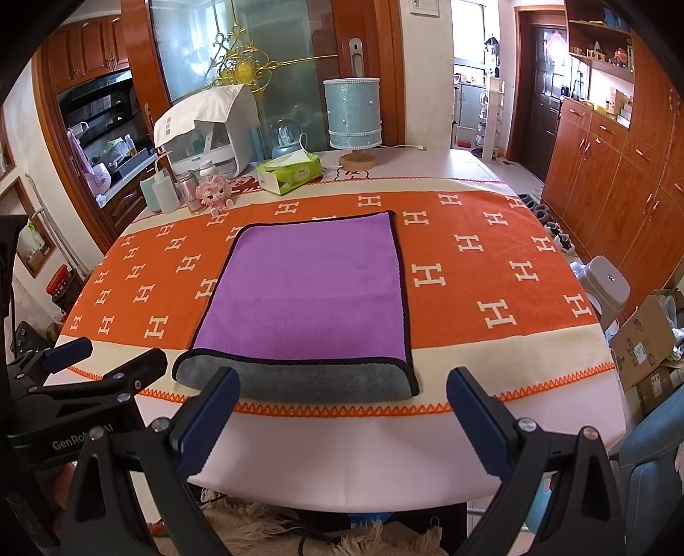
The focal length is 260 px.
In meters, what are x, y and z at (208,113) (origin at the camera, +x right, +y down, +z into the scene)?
(-0.361, -0.486, 0.509)

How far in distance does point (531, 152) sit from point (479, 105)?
0.92 metres

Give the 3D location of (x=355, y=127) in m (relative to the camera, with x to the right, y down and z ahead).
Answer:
(0.029, -0.396, 0.531)

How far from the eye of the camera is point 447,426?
23.4 centimetres

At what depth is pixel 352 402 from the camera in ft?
0.86

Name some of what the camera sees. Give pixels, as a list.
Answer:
- grey stool [606,286]

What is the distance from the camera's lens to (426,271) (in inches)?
14.88

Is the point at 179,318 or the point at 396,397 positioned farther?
the point at 179,318

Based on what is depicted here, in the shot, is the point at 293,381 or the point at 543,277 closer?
the point at 293,381

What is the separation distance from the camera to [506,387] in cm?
24.9

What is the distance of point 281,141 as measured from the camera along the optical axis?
63.8 centimetres

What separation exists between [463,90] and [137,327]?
3747 mm

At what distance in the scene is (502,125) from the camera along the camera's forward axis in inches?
86.10

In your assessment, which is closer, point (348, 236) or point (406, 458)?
point (406, 458)

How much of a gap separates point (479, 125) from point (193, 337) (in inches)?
137.24

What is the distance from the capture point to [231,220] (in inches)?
21.03

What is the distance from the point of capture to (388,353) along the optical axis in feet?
0.96

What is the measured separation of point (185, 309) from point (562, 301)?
615 millimetres
